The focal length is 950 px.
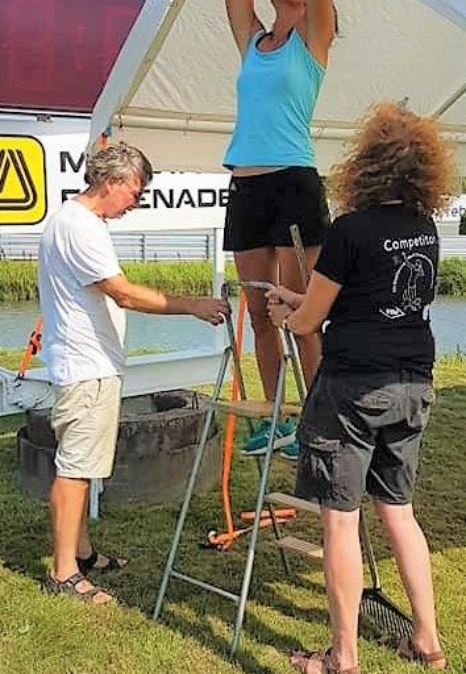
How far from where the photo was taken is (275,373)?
3845mm

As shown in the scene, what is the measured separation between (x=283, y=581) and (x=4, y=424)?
11.4ft

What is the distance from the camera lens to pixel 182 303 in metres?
3.60

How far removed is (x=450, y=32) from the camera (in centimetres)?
470

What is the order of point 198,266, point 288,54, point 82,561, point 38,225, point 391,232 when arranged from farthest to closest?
point 198,266
point 38,225
point 82,561
point 288,54
point 391,232

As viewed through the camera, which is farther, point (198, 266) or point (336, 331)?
point (198, 266)

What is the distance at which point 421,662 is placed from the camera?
10.4ft

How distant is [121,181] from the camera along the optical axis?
3.63 meters

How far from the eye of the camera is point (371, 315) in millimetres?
2870

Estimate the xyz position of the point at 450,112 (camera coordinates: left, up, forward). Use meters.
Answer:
(-1.31, 1.35, 5.64)

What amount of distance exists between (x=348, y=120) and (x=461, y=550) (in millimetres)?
2609

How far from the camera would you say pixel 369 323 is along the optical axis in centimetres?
287

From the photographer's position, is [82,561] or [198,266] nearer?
[82,561]

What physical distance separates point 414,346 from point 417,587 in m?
0.77

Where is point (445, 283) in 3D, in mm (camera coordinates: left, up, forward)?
(-4303, 1079, 19173)

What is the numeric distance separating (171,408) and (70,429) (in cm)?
204

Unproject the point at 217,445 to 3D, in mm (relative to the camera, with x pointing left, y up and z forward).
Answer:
(84, -602, 5342)

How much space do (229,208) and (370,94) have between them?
196 cm

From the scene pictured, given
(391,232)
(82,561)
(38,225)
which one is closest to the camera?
(391,232)

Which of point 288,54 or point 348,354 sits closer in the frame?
point 348,354

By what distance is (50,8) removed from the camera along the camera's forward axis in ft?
16.6

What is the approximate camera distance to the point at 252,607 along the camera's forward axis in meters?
3.63

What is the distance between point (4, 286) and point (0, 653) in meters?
14.0
